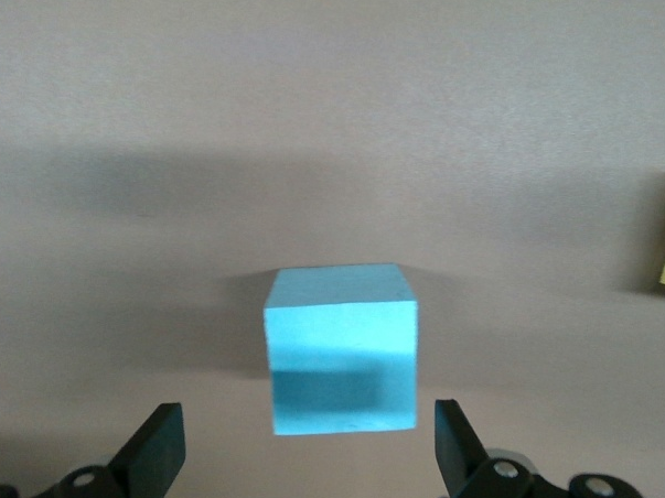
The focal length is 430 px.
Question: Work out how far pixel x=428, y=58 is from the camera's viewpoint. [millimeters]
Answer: 203 mm

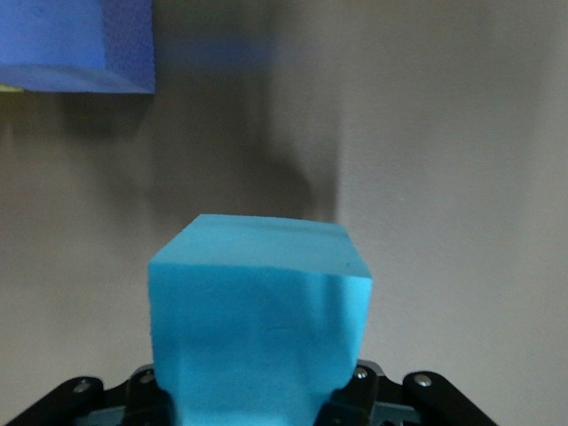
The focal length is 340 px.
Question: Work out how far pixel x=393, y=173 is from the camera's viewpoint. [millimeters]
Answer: 194 mm

